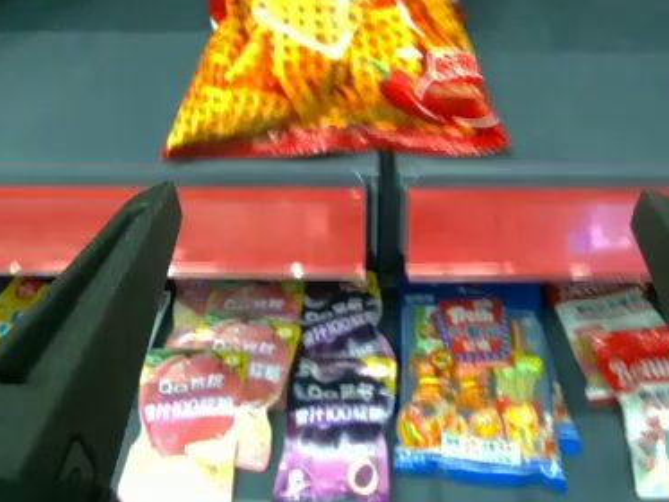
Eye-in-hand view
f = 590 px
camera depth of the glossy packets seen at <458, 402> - 51 cm
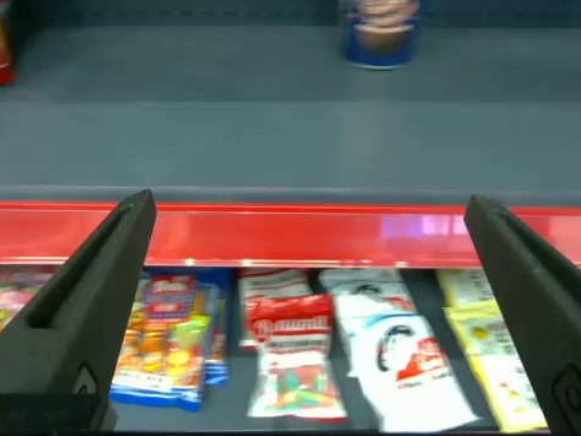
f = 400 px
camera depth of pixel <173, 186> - 22 cm
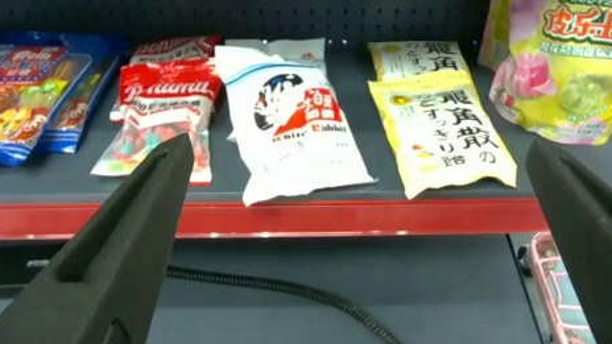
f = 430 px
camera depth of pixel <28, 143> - 42 cm
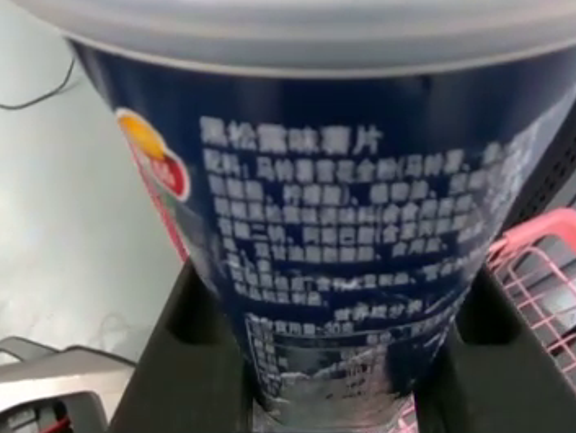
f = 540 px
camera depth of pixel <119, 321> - 117 cm
